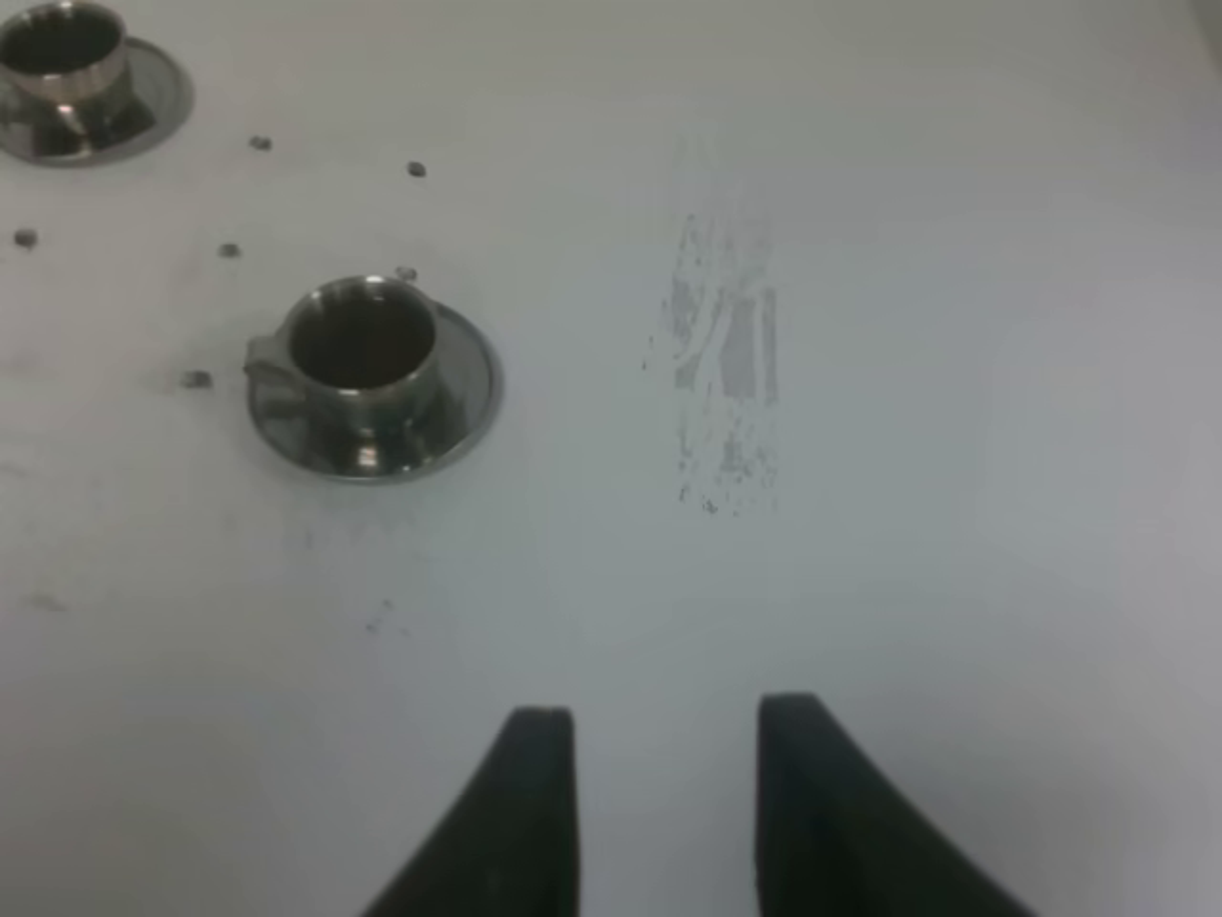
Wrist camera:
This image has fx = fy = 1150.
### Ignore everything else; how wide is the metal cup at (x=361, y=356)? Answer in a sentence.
I'd estimate 6.2 cm.

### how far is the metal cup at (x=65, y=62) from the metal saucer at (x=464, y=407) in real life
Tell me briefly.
Around 26.3 cm.

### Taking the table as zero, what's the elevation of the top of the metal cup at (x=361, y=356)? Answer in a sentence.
It reaches 4.5 cm.

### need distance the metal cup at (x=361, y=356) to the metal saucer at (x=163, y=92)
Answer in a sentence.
They're about 21.5 cm apart.

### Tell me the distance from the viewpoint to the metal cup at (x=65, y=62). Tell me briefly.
Estimated at 53.0 cm.

